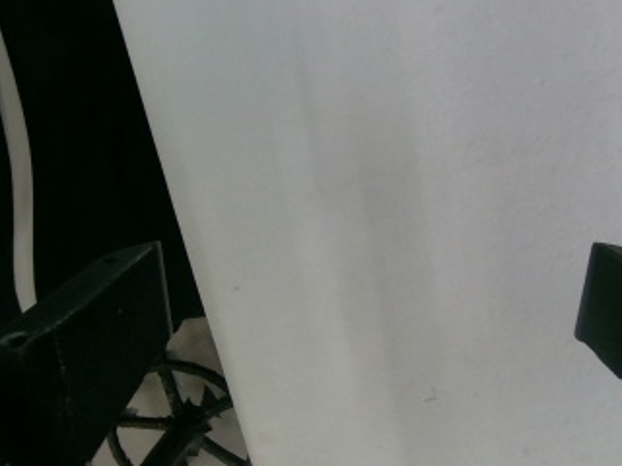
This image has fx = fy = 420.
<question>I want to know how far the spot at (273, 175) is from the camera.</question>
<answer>roughly 20 centimetres</answer>
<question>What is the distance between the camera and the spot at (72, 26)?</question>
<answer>roughly 30 centimetres</answer>
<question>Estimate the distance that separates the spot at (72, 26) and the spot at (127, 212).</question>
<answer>roughly 13 centimetres</answer>
